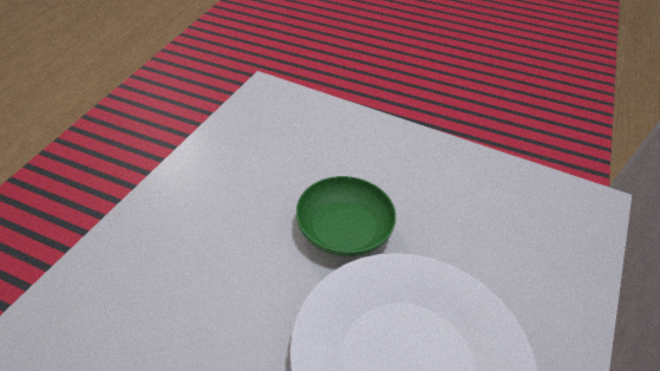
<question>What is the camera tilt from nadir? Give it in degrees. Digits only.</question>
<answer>44</answer>
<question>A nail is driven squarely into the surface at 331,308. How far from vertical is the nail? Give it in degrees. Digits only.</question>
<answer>22</answer>
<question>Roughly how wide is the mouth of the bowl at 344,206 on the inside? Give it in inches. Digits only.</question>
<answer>3</answer>
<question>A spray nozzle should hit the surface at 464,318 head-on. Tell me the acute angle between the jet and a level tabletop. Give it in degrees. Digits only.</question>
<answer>64</answer>
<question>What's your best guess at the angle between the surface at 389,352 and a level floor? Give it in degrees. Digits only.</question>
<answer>0</answer>
